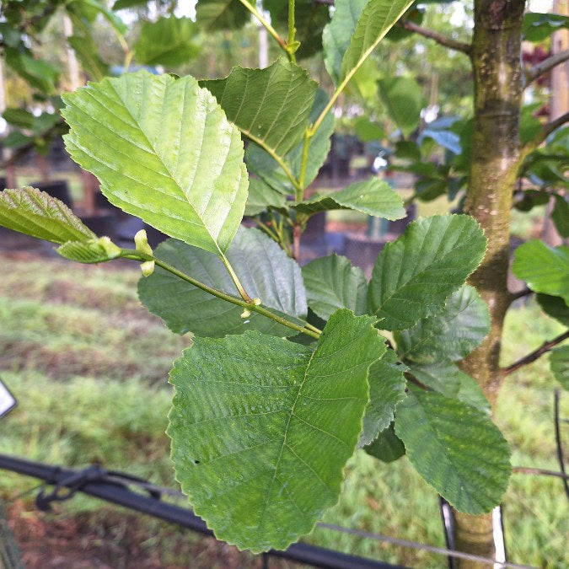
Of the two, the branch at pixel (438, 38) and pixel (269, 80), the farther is the branch at pixel (438, 38).
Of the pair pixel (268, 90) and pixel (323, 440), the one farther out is pixel (268, 90).
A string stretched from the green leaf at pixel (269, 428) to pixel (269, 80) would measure 18.5cm.
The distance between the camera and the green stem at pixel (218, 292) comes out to 35.9cm.
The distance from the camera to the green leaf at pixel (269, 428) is 32.8cm.
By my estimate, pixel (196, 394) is 34.0cm from the camera.
